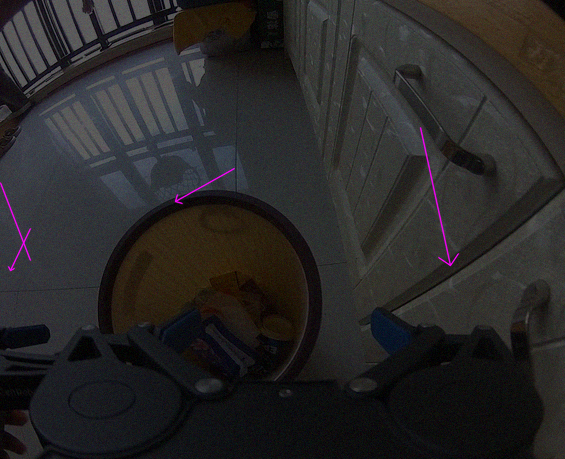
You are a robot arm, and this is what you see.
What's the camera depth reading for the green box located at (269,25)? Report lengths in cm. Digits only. 83.5
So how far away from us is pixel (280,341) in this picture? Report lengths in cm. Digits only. 38.3
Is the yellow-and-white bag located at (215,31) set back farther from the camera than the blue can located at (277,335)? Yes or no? Yes
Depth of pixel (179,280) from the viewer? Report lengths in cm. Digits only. 38.7
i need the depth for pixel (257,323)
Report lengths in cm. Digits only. 40.6
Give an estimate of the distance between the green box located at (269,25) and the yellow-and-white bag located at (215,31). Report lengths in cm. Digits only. 23.6
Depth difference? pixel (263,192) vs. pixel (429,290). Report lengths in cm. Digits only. 42.3
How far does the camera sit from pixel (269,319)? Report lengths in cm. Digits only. 42.4
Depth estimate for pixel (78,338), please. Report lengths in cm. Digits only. 6.5
